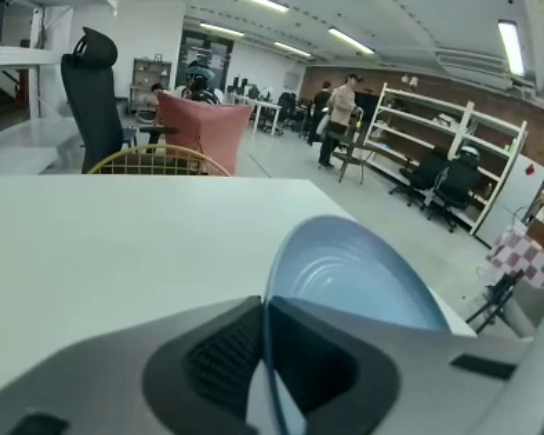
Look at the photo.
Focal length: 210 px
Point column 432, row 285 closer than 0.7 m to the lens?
No.
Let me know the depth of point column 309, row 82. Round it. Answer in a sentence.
That's 5.5 m.
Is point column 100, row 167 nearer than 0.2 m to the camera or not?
No.
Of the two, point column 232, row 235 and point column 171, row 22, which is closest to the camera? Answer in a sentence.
That's point column 232, row 235.
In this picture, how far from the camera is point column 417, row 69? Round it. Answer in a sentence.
It's about 3.5 m away.
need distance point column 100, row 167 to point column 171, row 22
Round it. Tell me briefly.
About 4.9 m, straight-line.
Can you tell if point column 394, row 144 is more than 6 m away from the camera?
No.
